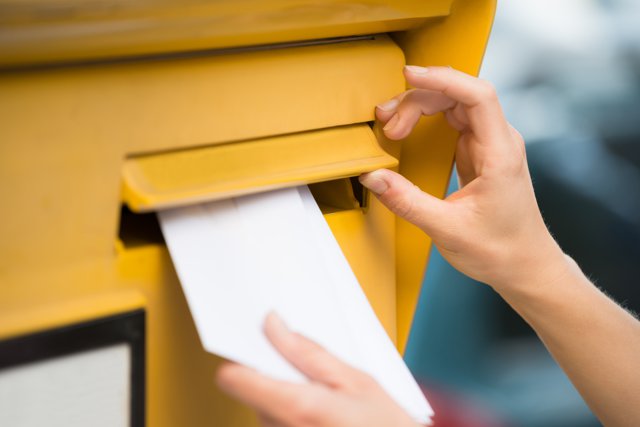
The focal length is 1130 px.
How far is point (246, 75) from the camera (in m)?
0.766
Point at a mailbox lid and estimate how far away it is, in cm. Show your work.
Position in the image: (250, 166)
Endpoints: (124, 186), (394, 158)
Span in the image = sqrt((394 - 124)^2 + (186 - 158)^2) = 271 px
Physical span: about 18.5 cm
Distance from the camera = focal length * physical span / span in the image = 1130 * 18.5 / 271 = 77.1 cm
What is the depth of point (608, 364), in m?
0.971
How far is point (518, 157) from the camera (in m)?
0.879
